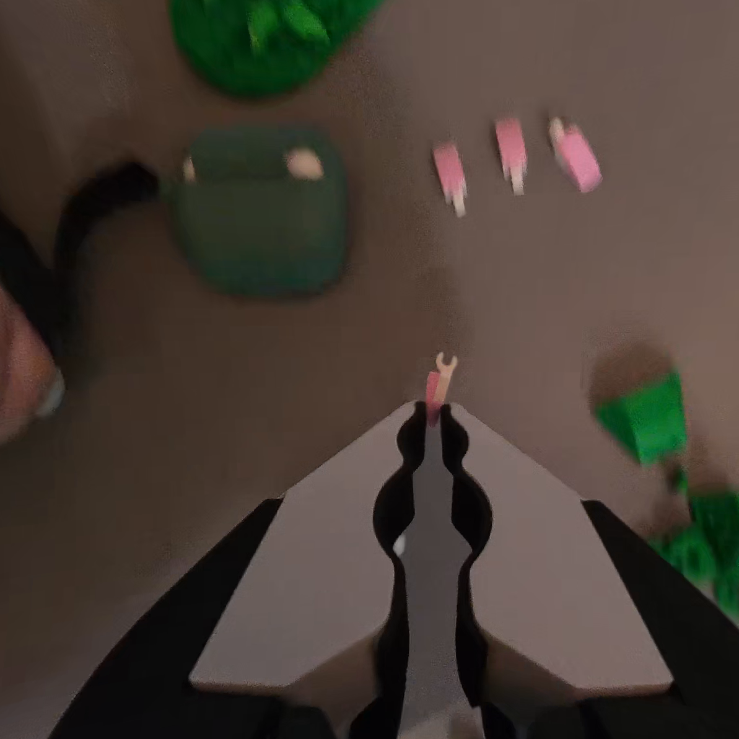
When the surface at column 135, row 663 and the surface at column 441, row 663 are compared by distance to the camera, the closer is the surface at column 135, row 663.
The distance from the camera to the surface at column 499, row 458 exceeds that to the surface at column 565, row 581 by three centimetres.
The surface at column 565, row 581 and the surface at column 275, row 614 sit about four centimetres from each other.
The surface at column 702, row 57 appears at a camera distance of seventeen centimetres.
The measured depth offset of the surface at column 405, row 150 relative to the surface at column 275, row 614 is twelve centimetres.
